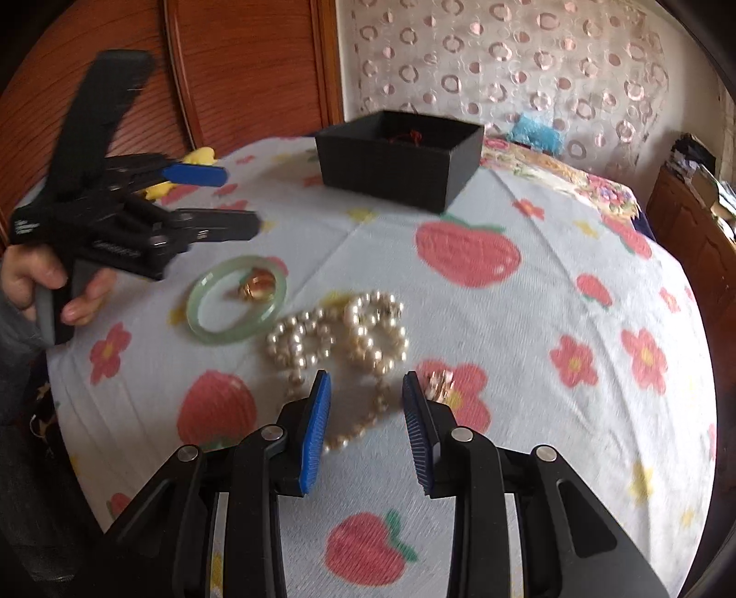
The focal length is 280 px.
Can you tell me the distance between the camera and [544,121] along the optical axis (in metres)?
1.301

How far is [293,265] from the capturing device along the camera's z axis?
189 mm

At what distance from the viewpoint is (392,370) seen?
13.6cm

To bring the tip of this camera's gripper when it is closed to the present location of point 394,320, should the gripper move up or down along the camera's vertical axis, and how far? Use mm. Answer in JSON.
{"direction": "up", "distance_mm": 31}

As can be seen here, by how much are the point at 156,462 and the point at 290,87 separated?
1.305m

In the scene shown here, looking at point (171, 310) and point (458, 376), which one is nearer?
point (458, 376)

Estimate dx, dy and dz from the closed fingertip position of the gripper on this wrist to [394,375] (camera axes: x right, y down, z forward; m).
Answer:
(0.012, -0.005, 0.005)

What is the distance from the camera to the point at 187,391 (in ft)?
0.431

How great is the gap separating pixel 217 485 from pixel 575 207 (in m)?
0.360

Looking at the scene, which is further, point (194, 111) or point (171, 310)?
point (194, 111)

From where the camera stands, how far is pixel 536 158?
96.6 cm

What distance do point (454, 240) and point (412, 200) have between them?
54 millimetres

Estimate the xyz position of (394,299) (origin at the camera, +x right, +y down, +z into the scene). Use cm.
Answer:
(1.5, -0.6, 15.8)

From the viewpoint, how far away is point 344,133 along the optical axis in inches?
9.77

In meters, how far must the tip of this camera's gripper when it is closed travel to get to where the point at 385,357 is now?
0.017

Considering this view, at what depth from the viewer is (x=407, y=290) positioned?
0.169 m

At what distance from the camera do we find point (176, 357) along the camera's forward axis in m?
0.146

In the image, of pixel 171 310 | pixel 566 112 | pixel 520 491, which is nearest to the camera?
pixel 520 491

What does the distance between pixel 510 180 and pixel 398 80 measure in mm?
2025

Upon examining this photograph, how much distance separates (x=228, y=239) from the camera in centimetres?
14.0

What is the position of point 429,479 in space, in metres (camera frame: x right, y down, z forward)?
(0.018, 0.048, 0.068)

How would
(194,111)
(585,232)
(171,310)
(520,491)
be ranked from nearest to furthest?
(520,491)
(171,310)
(585,232)
(194,111)

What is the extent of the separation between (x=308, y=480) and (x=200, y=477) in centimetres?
3.1

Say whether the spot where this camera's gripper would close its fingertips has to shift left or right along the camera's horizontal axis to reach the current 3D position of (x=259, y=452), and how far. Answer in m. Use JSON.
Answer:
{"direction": "left", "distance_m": 0.031}

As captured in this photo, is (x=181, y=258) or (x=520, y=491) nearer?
(x=520, y=491)

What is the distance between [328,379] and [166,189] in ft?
2.184

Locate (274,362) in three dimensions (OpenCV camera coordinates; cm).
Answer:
(-4.8, 2.8, 14.2)
